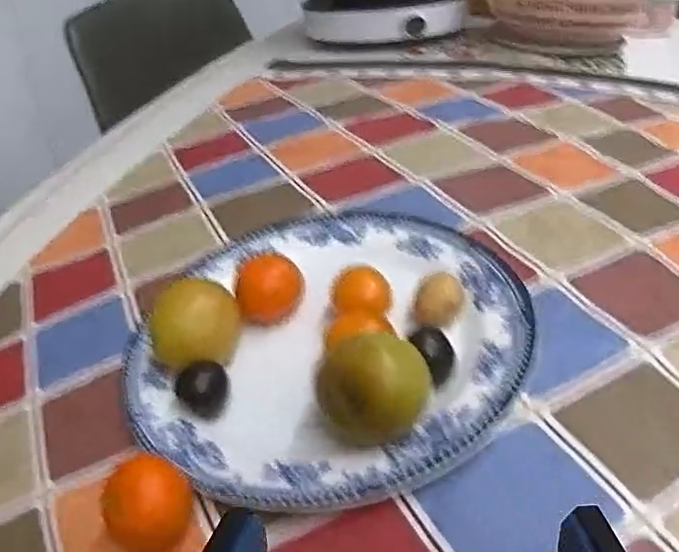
Which is further off, the surface at x=332, y=144 or the blue-and-white plate at x=305, y=487?

the surface at x=332, y=144

I want to know how far the loose orange at x=147, y=501 is from the camera.

21cm

What's the z-distance of the surface at x=484, y=231 from the camera?

39cm

What's the range from the camera to the surface at x=125, y=39?

88cm

What is the distance between the camera and the surface at x=1, y=224?

53cm

How far away does the surface at x=635, y=447 sit from the point where this was shot?

23cm

Nearer to camera: the surface at x=234, y=187, or the surface at x=103, y=128?

the surface at x=234, y=187

